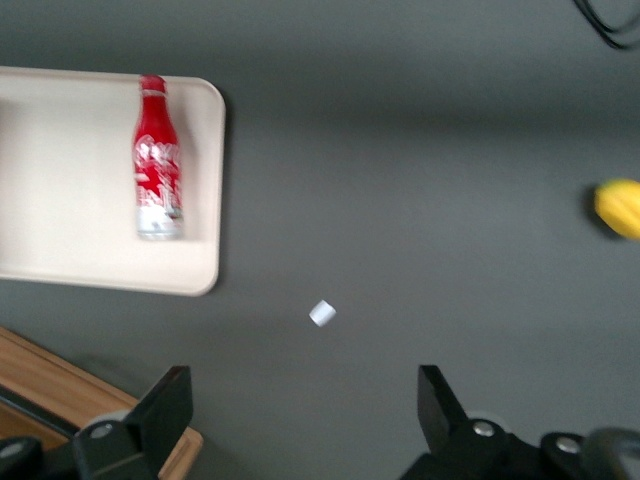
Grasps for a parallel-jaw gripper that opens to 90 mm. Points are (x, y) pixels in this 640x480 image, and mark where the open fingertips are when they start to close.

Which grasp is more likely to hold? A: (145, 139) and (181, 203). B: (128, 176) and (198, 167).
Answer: B

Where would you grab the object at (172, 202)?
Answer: [[131, 158], [192, 159]]

